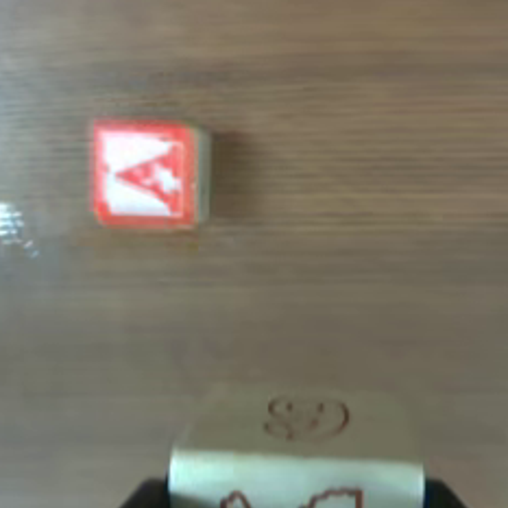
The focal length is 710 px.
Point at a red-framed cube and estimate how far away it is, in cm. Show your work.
Position in the image: (151, 166)
Endpoints: (150, 121), (150, 227)
Size in the image = 227 - 121 = 106 px
Physical size ≈ 3.3 cm
Distance = focal length * physical size / size in the image = 710 * 3.3 / 106 = 22.1 cm
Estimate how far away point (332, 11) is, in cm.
24.0
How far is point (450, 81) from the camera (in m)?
0.243
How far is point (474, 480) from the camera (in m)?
0.266
